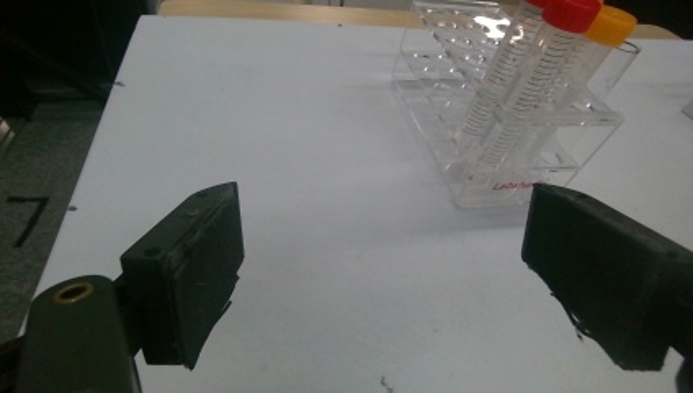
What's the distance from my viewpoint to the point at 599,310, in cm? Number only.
7.6
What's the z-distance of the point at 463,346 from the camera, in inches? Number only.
6.8
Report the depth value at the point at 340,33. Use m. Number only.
0.383
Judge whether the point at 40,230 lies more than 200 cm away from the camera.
no
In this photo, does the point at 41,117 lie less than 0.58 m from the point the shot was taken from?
no
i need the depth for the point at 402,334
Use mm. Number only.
173
